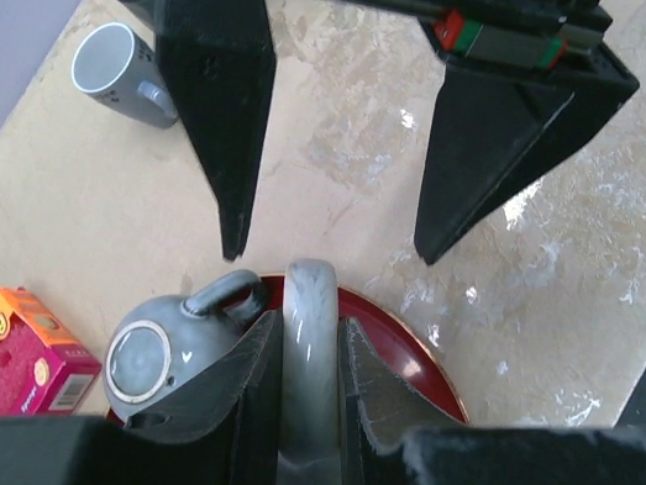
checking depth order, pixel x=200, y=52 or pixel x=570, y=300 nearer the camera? pixel x=200, y=52
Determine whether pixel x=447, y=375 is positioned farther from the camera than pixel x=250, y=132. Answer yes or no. yes
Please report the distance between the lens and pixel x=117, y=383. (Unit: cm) 31.6 cm
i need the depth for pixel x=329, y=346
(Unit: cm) 13.1 cm
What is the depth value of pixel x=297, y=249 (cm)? 39.7 cm
